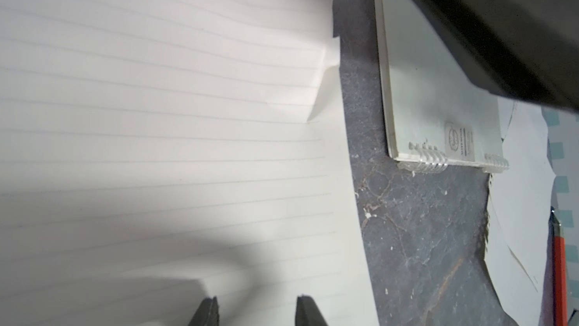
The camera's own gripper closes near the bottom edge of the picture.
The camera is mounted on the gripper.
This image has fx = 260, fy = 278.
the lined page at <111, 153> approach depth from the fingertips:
1.8 cm
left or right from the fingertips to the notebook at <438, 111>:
Right
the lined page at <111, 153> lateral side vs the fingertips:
Left
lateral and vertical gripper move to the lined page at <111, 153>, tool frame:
4.7 cm to the left / 5.2 cm up
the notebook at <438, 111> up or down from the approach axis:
Up
